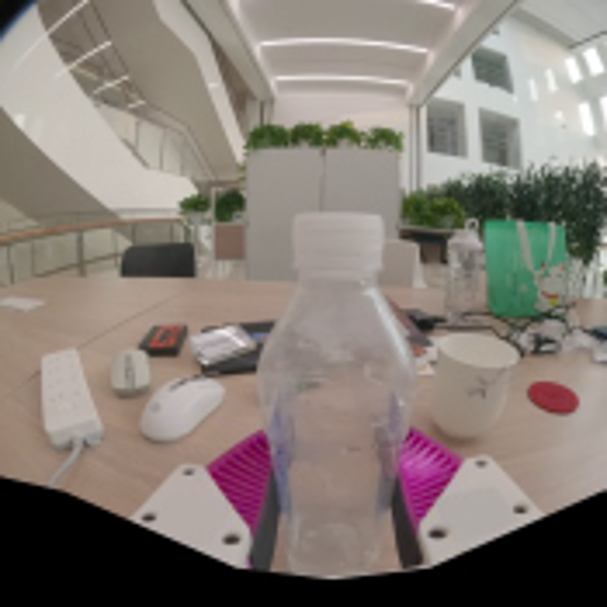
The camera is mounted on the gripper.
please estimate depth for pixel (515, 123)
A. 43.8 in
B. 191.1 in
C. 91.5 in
B
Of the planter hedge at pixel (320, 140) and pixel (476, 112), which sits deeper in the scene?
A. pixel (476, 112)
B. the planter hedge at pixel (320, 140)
A
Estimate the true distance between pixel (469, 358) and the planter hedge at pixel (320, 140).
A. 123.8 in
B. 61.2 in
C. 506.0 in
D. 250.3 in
A
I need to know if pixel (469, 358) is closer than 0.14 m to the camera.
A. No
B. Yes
A
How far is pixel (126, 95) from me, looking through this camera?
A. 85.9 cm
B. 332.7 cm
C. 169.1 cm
B
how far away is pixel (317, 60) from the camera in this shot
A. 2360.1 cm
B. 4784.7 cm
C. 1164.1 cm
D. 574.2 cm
D
